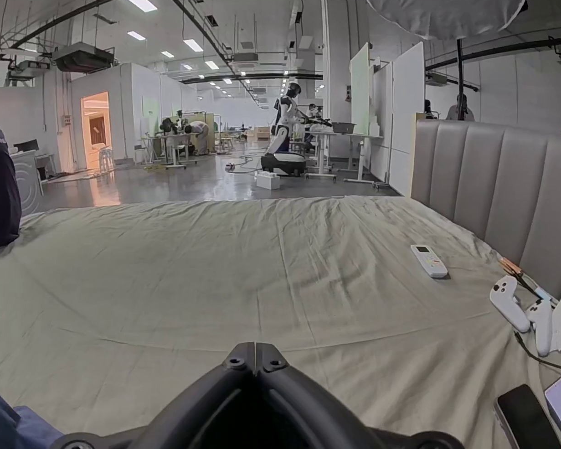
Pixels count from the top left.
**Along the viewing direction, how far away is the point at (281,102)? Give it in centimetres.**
about 395.1 centimetres

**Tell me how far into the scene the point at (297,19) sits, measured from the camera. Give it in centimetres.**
about 555.0 centimetres

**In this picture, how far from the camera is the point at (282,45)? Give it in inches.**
about 246.4 inches

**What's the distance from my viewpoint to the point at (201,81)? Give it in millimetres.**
about 6280 millimetres

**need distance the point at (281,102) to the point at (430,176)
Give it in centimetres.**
about 358.6 centimetres

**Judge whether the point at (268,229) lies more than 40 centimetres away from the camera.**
yep

